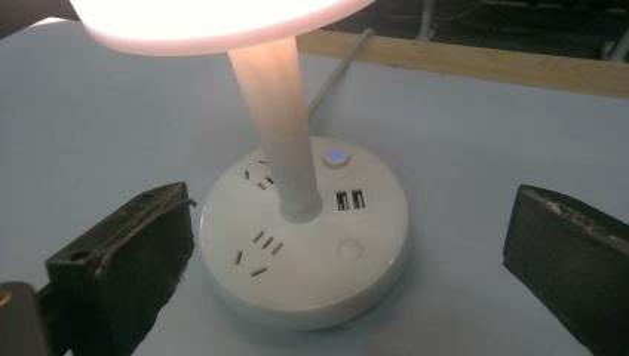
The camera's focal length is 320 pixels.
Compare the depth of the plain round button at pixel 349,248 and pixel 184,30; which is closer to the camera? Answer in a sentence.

Weighing the plain round button at pixel 349,248 against pixel 184,30 for camera distance, the nearer is pixel 184,30.

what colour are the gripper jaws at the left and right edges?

black or very dark grey

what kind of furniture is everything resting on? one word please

table

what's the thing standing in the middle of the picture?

it's a white lamp with power sockets and usb ports in its base.

